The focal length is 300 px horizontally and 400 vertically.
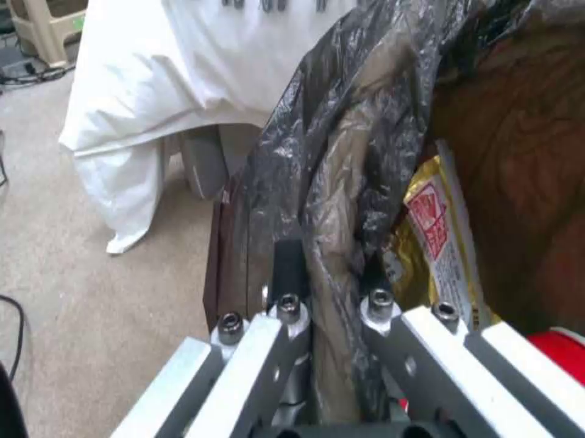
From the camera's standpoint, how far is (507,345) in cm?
7.6

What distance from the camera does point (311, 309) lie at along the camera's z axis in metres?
0.101

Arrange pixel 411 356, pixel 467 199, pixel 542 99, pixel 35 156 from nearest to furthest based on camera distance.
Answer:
pixel 411 356 < pixel 542 99 < pixel 467 199 < pixel 35 156

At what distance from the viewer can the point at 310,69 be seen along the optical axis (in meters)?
0.137

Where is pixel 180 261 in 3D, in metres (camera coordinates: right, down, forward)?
(-0.251, 0.068, 0.671)

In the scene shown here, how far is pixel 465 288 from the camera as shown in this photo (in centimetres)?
19.2

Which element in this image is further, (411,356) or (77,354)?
(77,354)

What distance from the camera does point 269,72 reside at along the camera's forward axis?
0.497m

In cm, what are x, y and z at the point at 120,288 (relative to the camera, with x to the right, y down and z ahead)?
(-36.7, 10.8, 63.7)

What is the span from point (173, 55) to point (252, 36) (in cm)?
16.7

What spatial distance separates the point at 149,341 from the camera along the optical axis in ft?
1.830

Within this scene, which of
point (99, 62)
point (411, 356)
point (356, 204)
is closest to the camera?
point (411, 356)

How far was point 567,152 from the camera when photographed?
6.99 inches

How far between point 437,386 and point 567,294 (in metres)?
0.201

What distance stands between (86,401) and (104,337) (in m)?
0.093

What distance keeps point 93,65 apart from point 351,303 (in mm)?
619

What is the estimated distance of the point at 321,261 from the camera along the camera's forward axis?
0.098 meters

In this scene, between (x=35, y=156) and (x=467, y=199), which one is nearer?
(x=467, y=199)

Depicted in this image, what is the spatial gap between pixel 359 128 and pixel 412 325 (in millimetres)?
52

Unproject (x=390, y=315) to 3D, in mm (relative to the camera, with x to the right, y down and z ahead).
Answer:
(33, 23, 97)

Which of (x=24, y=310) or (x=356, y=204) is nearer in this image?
(x=356, y=204)

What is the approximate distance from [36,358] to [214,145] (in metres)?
0.487

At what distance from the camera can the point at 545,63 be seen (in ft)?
0.507
